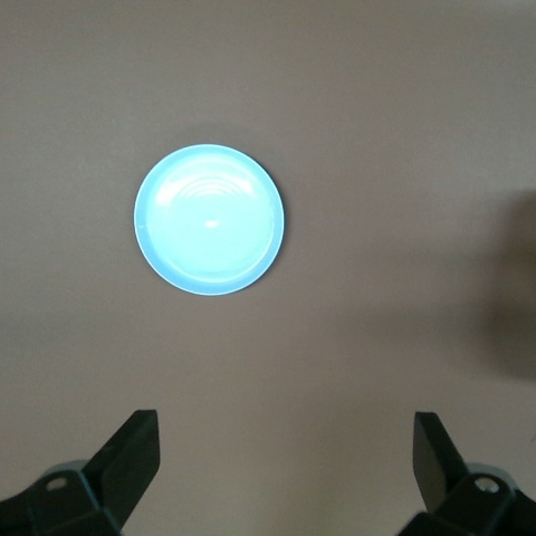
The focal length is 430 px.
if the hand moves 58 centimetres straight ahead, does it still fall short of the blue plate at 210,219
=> No
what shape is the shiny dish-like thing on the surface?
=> round, like a circle
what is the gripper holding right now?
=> the gripper isn't holding anything, its jaws are open and empty.
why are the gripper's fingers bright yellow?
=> they aren't yellow, the gripper's fingers are black.
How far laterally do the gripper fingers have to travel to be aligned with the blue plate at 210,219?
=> About 12.0 centimetres left, I think.
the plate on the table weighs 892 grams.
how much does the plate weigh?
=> the plate weighs 892 grams.
